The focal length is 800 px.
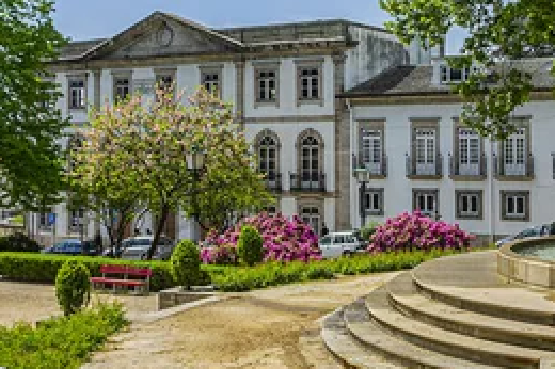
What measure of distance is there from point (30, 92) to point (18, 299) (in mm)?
10845

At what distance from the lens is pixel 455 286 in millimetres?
11962

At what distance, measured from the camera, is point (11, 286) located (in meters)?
24.2

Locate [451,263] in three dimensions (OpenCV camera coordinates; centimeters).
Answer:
(342, 155, 1541)

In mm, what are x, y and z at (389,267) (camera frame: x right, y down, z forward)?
(2930, 2155, 20588)

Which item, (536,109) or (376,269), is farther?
(536,109)

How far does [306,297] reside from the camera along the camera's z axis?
54.3 ft

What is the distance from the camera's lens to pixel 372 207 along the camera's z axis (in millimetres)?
35309

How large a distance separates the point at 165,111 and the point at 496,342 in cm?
1854

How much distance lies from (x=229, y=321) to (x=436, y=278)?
3741mm

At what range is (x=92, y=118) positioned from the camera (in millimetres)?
29198

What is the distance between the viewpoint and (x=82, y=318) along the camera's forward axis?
13.9 meters

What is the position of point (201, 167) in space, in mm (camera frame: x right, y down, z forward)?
(-2357, -568, 25928)

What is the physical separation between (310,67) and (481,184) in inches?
384

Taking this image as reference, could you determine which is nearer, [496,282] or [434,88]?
[496,282]

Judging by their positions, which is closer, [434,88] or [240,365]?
[240,365]

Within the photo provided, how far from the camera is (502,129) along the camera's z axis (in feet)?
49.3

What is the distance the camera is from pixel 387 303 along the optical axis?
1281cm

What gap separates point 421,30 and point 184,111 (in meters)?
13.1

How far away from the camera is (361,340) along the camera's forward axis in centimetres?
1122

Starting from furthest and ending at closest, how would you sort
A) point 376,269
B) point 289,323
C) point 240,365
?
point 376,269 → point 289,323 → point 240,365

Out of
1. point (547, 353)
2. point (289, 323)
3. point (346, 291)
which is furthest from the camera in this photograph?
point (346, 291)

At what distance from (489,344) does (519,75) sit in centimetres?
638
